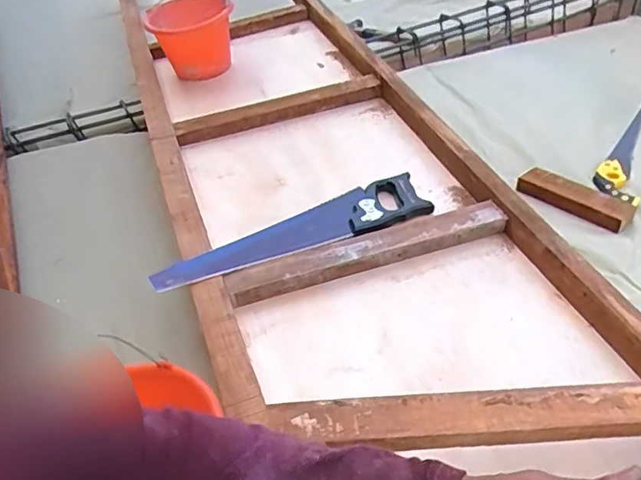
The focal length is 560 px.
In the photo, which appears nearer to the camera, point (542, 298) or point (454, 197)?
point (542, 298)

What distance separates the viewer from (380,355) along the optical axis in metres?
0.836

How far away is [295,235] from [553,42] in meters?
1.180

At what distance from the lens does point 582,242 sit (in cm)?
103.0

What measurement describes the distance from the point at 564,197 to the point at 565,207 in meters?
0.022

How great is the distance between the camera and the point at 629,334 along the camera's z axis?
30.62 inches

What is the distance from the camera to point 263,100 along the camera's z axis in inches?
54.50

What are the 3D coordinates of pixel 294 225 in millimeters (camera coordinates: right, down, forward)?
(-47, -25, 1032)

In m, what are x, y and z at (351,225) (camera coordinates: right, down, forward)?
(0.057, -0.025, 1.029)

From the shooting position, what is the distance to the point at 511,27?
1791 millimetres

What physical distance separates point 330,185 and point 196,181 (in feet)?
0.960

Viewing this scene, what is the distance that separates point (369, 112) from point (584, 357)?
2.570ft

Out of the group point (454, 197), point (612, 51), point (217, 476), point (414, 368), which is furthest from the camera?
point (612, 51)

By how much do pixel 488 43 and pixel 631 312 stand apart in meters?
1.234

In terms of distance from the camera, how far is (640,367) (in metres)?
0.755

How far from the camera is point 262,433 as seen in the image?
1.123 feet

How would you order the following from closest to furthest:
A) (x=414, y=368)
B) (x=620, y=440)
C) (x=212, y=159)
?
(x=620, y=440) → (x=414, y=368) → (x=212, y=159)

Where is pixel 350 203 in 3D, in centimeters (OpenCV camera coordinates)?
(5.8, -6.7, 107.0)

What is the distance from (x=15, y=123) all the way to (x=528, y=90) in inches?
53.06

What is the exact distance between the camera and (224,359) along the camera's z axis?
0.804m

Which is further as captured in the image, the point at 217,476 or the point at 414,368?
the point at 414,368

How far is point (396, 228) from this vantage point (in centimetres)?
102.8
